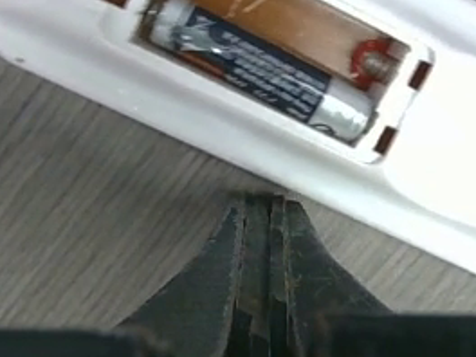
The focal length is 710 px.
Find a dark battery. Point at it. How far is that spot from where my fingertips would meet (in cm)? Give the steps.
Where the fingertips would meet: at (267, 213), depth ≈ 14.9 cm
Dark battery: at (255, 67), depth ≈ 12.8 cm
Forward = object depth - fingertip depth = 12.8 - 14.9 = -2.1 cm
Right of the fingertips ≈ -0.2 cm
Down from the fingertips ≈ -2.9 cm
Total distance = √(forward² + right² + down²) = √((-2.1)² + (-0.2)² + (-2.9)²) = 3.6 cm
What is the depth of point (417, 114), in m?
0.131
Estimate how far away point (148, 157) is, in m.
0.147
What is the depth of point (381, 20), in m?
0.126
